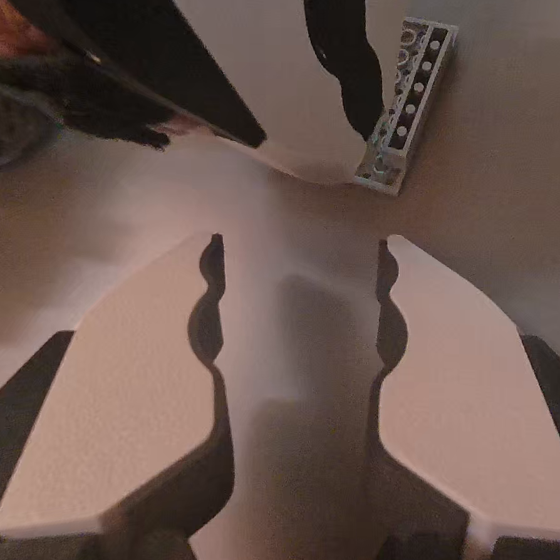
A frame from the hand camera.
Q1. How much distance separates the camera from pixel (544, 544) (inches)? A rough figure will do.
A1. Estimated at 2 in.

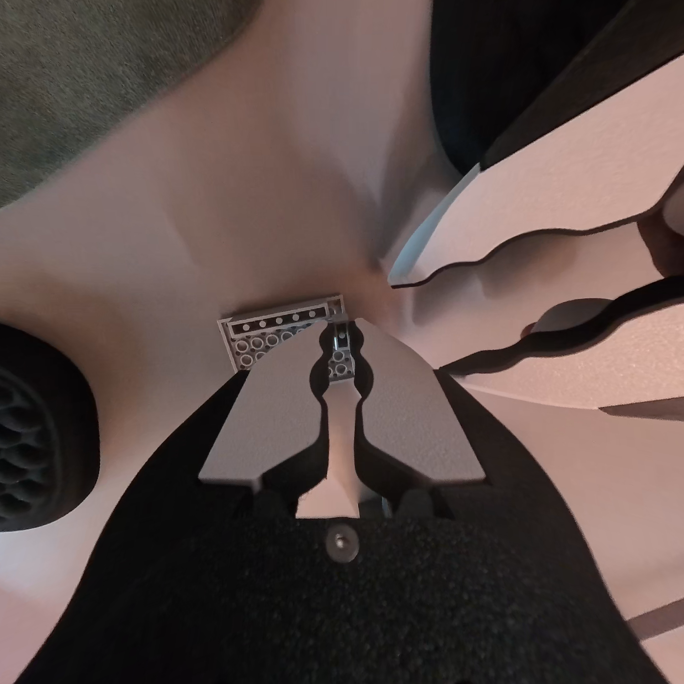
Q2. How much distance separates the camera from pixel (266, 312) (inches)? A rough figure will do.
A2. Estimated at 6 in.

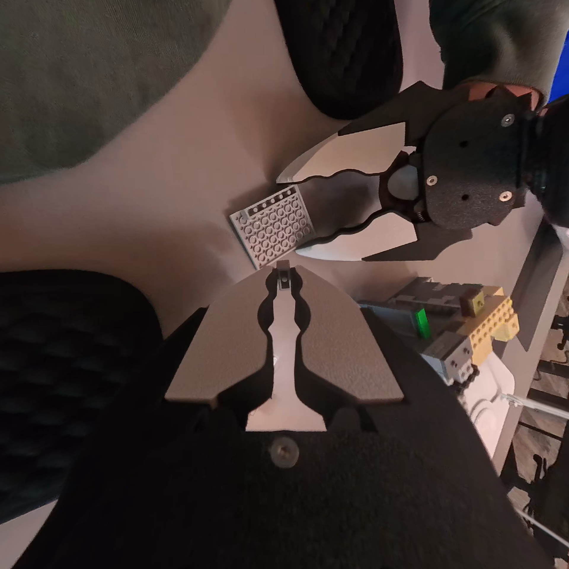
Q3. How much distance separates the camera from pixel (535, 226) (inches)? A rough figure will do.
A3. Estimated at 17 in.

